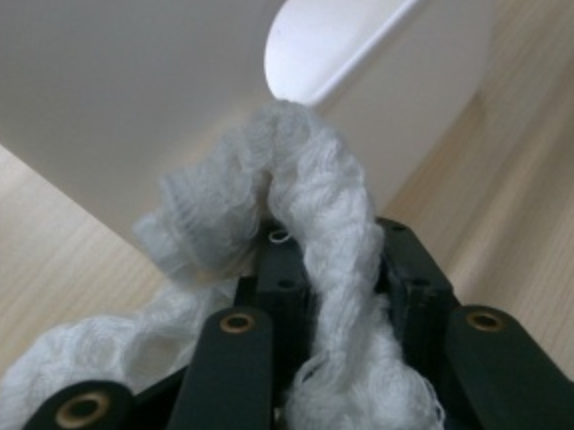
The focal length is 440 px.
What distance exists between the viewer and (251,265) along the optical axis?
109mm

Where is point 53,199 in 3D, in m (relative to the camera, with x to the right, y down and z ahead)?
(-0.141, -0.010, 0.266)

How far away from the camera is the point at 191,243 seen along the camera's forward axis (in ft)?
0.314

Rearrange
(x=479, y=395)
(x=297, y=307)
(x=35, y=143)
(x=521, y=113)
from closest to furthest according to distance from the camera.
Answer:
(x=479, y=395), (x=297, y=307), (x=35, y=143), (x=521, y=113)

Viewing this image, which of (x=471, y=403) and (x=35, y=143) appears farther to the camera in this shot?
(x=35, y=143)

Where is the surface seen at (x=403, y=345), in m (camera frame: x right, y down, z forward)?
(0.021, 0.024, 0.078)

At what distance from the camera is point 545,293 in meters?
0.148

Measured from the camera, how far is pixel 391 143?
16.3cm

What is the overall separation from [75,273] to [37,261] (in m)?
0.032

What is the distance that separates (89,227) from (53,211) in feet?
0.117

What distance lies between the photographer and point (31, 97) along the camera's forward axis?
0.091 meters

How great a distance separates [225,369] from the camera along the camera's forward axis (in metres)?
0.061

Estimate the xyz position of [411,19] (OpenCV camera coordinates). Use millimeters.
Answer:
(37, -58, 127)

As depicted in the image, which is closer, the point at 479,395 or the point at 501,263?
the point at 479,395

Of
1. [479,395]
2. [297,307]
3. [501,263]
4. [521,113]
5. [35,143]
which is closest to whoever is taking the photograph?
[479,395]

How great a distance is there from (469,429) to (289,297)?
3.5cm

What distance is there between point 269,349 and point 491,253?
126 millimetres

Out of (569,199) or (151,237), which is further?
(569,199)

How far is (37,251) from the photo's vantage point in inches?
9.67

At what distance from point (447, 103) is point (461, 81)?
1.2 cm

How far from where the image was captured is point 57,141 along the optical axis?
10.1 centimetres

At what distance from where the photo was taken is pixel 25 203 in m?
0.273

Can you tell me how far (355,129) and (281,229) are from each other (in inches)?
1.92
